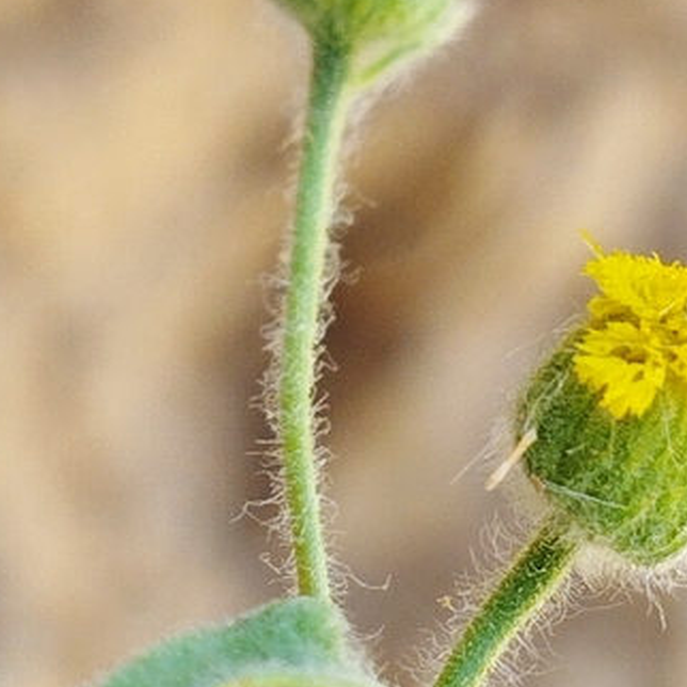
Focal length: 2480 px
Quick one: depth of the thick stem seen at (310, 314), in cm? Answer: 7.5 centimetres
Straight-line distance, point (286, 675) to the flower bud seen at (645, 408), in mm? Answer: 17 millimetres
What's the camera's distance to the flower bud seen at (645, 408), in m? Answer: 0.075 metres
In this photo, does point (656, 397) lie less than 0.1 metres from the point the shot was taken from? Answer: Yes
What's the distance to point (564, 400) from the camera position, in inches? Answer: 3.0 inches
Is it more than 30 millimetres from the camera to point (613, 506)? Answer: Yes
